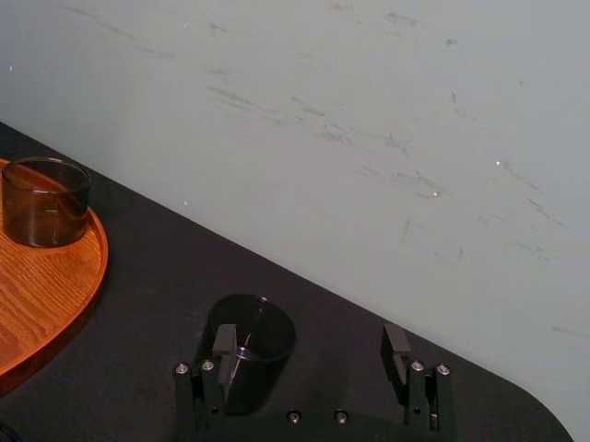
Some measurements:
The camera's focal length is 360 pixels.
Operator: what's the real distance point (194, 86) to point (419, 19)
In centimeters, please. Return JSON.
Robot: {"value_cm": 25}
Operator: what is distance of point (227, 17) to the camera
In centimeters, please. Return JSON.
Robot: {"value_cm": 38}
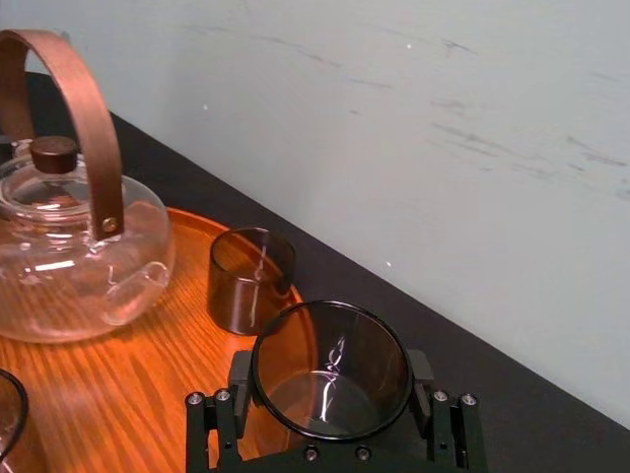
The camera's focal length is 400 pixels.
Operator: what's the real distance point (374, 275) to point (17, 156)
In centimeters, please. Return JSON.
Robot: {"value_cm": 32}
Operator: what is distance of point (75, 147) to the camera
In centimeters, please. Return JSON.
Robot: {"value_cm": 26}
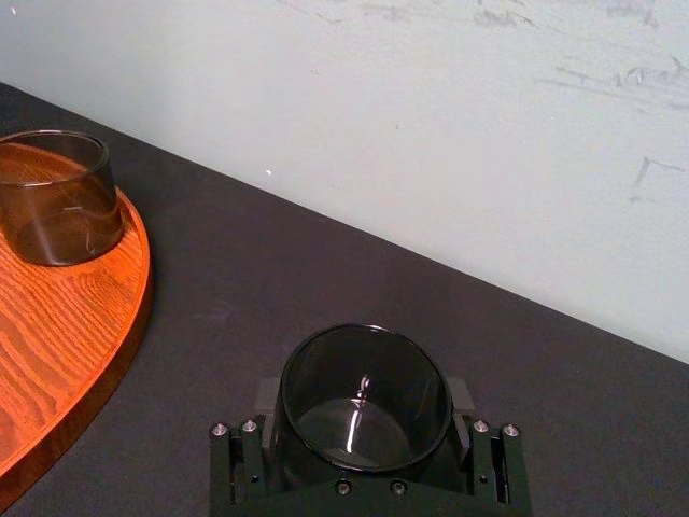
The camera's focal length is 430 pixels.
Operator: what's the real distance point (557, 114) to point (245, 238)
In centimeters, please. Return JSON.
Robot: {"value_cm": 23}
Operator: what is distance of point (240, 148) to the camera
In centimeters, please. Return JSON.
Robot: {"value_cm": 37}
